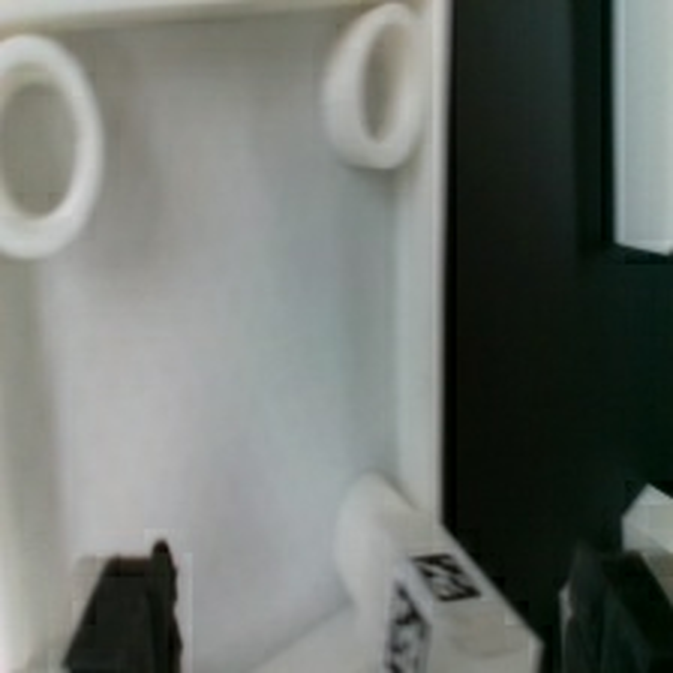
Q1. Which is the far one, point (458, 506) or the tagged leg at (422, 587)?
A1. Point (458, 506)

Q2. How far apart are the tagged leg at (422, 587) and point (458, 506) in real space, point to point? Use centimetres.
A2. 9.4 centimetres

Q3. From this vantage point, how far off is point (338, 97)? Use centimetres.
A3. 19.2 centimetres

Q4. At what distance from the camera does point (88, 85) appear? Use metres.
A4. 0.157 metres

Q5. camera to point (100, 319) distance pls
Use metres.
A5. 0.169 metres

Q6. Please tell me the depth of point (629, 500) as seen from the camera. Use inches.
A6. 13.3 inches

